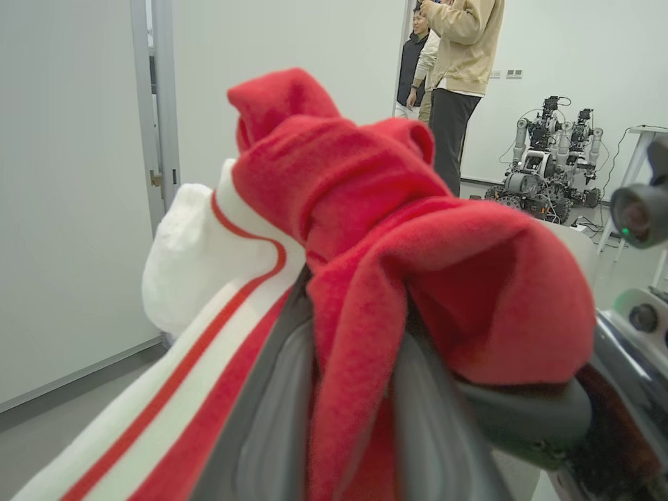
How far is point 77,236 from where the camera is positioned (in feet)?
2.261

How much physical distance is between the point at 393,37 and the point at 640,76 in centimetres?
311.5

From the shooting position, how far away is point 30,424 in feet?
2.296

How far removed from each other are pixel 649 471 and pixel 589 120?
420.3 cm

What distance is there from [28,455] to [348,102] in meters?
1.294

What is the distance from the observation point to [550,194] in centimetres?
287.3

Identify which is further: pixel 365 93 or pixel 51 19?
pixel 365 93

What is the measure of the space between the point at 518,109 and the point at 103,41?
151.01 inches

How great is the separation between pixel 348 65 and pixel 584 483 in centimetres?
130.7

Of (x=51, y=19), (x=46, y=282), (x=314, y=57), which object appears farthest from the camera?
(x=314, y=57)

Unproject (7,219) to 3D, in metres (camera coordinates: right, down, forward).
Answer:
(-0.587, -0.055, 0.592)

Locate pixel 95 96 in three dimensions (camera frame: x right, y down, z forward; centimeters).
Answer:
(-46.6, -30.1, 64.4)

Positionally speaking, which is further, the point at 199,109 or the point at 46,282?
the point at 199,109

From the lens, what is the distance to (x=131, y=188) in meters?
0.748

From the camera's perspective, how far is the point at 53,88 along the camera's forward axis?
588 millimetres

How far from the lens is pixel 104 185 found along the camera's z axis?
2.304 feet

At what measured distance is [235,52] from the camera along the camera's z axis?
843 millimetres

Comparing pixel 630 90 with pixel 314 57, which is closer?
pixel 314 57

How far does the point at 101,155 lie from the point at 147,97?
0.159 meters

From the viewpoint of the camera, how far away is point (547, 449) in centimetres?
9.5

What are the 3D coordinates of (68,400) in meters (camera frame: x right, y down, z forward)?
(-0.606, 0.344, 0.769)

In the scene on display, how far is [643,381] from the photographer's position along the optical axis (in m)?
0.094

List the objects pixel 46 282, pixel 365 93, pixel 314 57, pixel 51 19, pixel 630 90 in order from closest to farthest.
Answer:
pixel 51 19 → pixel 46 282 → pixel 314 57 → pixel 365 93 → pixel 630 90
